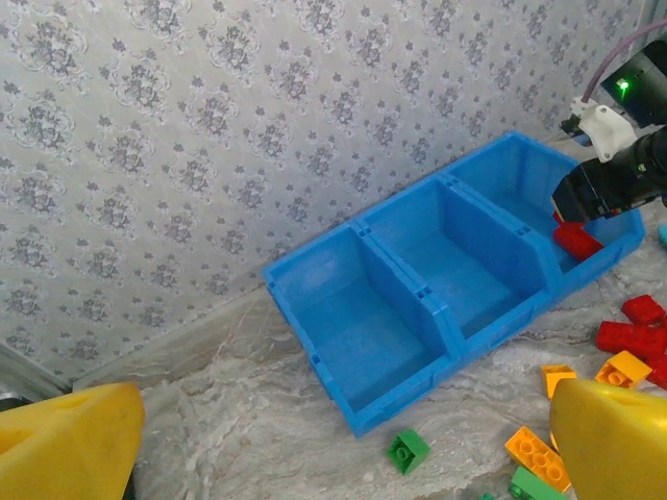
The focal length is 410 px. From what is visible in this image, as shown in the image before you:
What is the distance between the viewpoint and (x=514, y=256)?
532 millimetres

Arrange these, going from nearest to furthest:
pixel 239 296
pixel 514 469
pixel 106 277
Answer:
pixel 514 469 → pixel 106 277 → pixel 239 296

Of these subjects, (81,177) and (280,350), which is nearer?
(81,177)

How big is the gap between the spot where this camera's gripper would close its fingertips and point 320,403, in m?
0.47

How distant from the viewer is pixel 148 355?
0.66 m

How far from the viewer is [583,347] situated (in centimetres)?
50.6

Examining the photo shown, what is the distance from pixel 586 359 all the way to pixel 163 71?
610 millimetres

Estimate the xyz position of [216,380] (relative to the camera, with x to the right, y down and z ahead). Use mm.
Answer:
(-180, 191, 599)

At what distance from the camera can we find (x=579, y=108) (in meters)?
0.45

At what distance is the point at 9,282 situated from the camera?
0.54m

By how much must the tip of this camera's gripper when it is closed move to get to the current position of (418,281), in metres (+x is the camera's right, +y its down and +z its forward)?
(0.095, 0.002, 0.399)

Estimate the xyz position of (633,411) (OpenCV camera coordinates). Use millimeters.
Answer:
(52, 28, 71)

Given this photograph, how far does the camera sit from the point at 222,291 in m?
0.70

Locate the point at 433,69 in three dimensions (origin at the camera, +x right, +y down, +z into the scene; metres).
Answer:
(0.143, -0.274, 0.615)

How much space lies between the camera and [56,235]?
52.8cm

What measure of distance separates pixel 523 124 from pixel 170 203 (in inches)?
25.16

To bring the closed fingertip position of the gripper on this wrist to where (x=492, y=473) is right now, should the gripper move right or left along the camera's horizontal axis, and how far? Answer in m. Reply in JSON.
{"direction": "right", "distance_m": 0.165}

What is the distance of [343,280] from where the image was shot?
640mm

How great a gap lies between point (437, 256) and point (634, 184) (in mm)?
291

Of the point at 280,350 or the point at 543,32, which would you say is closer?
the point at 280,350

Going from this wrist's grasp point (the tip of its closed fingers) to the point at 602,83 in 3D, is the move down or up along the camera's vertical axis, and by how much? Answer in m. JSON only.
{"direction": "up", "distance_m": 0.193}

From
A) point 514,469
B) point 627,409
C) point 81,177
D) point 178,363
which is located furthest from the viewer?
point 178,363

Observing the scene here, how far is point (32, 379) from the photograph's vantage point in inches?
24.70

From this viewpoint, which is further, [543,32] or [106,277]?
[543,32]

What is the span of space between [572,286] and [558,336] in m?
0.07

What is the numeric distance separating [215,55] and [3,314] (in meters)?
0.46

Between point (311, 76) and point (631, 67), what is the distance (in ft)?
1.17
